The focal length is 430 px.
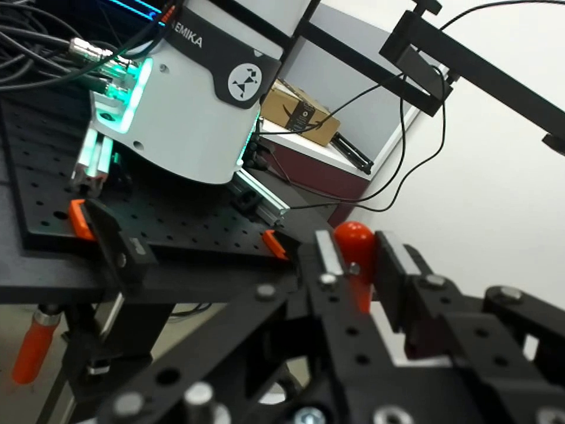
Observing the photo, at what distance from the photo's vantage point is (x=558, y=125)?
0.501 metres

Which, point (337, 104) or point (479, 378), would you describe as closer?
point (479, 378)

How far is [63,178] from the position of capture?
0.359 meters

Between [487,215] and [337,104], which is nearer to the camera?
[487,215]

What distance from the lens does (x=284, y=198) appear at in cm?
65.7

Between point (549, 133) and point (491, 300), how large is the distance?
48.1cm

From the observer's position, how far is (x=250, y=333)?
4.00 inches

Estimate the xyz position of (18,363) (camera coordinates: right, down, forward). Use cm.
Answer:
(-23.8, 13.6, 38.3)

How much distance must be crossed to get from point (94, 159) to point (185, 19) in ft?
0.489

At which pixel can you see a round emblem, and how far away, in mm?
(245, 81), 415 mm

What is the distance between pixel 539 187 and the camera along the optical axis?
1.499 metres

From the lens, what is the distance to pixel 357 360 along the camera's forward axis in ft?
0.290

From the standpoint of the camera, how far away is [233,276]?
0.395 m

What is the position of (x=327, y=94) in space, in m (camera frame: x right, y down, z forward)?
(0.218, -0.570, 2.097)

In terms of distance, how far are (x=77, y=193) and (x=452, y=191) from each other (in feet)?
5.325

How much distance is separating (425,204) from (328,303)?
1793mm

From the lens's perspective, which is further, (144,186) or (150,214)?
(144,186)

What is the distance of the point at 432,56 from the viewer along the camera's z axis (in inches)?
22.81
